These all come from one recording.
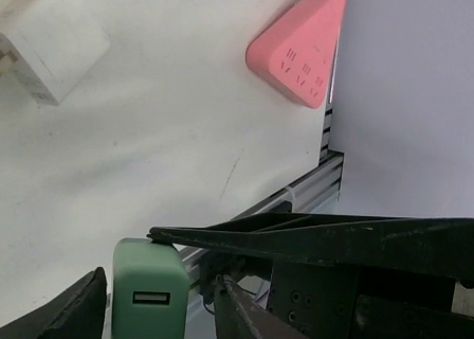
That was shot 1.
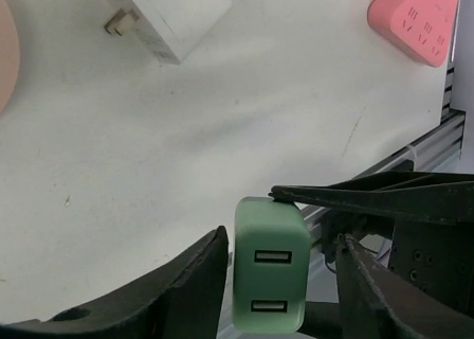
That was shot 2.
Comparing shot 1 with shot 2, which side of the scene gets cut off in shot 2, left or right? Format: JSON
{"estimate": "right"}

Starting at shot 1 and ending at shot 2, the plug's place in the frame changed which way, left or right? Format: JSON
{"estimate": "right"}

